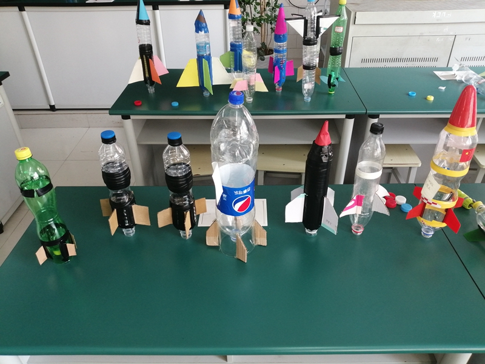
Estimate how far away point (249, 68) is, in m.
1.568
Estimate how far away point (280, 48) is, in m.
1.633
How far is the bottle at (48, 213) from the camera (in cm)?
89.7
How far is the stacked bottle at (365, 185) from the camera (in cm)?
87.3
